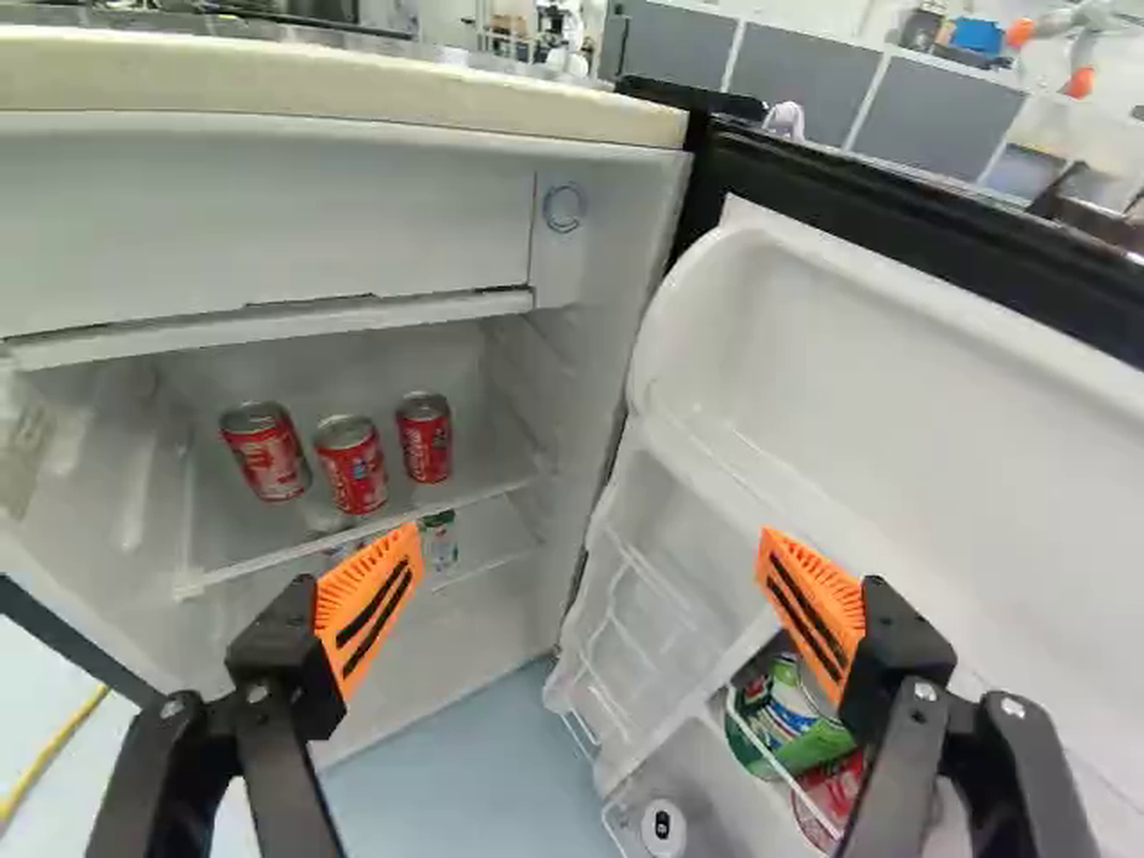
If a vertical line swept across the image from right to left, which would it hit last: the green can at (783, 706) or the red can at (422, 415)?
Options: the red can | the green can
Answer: the red can
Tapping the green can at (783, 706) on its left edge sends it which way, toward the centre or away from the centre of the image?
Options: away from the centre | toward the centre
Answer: away from the centre
